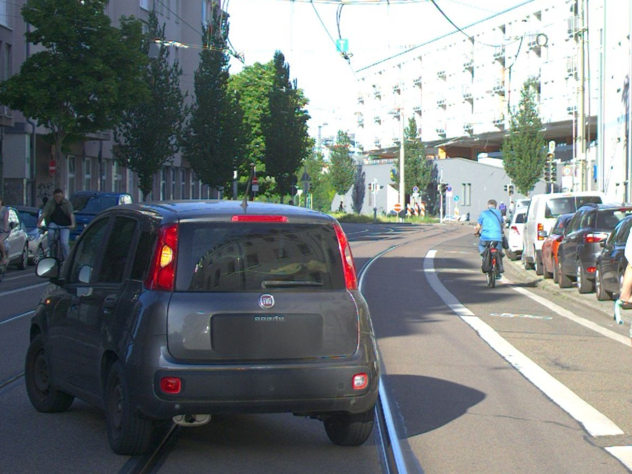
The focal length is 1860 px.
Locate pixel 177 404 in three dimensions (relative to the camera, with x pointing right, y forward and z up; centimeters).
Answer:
(-79, 1060, -94)

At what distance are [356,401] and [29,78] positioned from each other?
44264mm

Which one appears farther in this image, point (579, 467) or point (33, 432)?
point (33, 432)

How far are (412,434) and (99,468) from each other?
247 centimetres

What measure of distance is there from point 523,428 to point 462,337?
8.64m

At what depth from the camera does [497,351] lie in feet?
64.9

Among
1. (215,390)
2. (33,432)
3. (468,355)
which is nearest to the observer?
(215,390)

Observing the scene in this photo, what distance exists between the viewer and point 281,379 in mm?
10691

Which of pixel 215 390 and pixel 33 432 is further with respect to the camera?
pixel 33 432

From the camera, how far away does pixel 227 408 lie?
34.7ft

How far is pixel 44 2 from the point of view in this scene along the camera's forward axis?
62.7 m

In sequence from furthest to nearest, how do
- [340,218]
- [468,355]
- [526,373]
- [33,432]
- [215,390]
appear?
1. [468,355]
2. [526,373]
3. [33,432]
4. [340,218]
5. [215,390]

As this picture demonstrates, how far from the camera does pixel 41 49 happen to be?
62.7m

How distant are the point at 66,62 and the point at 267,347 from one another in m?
45.4

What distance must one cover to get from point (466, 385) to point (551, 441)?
11.6 feet

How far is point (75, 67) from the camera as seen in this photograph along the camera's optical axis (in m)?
54.4

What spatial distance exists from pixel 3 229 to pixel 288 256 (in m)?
27.2

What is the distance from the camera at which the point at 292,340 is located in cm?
1068

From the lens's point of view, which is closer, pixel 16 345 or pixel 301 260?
pixel 301 260

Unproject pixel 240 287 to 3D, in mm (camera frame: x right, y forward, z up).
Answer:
(-436, 10742, -288)

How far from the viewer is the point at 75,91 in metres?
54.1

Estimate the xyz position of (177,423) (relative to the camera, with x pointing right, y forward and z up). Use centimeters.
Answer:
(-78, 1054, -104)

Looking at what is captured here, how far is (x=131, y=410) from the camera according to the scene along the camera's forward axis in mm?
11073
